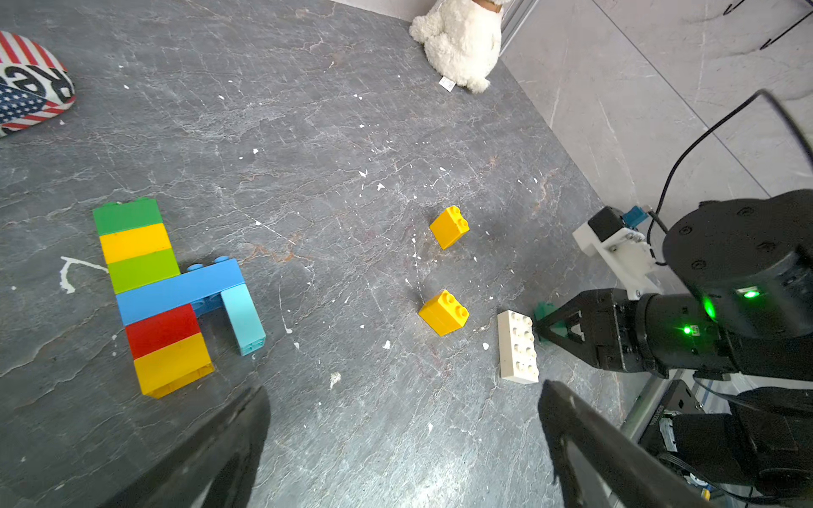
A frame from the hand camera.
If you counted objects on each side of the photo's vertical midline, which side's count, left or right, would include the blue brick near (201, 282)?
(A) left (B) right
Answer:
A
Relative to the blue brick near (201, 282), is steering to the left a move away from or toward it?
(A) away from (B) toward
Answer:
B
